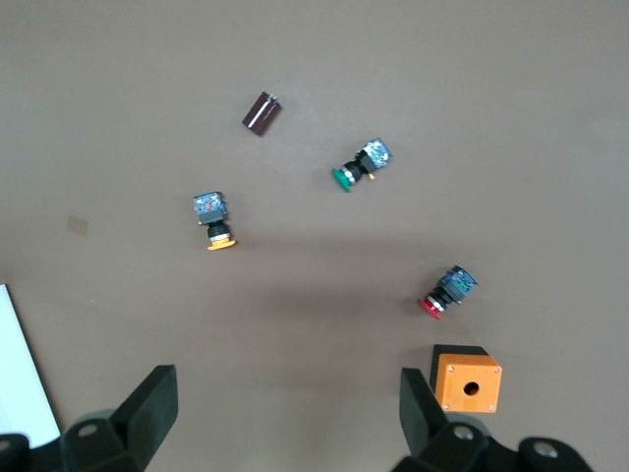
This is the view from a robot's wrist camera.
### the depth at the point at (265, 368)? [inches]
23.3 in

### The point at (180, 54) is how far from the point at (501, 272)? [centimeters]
55.0 cm

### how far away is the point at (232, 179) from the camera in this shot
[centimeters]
54.2 cm

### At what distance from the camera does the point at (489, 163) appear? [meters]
0.531 m

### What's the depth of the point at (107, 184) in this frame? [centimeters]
54.6 cm

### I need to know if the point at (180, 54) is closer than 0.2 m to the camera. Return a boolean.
false

